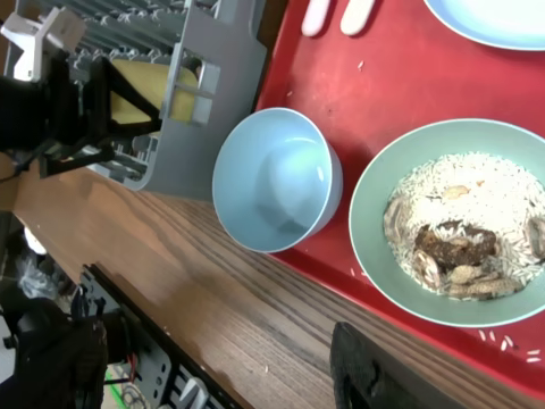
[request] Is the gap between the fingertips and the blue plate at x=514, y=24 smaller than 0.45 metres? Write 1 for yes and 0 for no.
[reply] 1
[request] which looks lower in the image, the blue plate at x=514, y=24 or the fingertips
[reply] the fingertips
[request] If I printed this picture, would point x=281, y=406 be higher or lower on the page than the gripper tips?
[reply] lower
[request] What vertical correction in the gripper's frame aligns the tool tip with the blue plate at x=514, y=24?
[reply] up by 0.078 metres
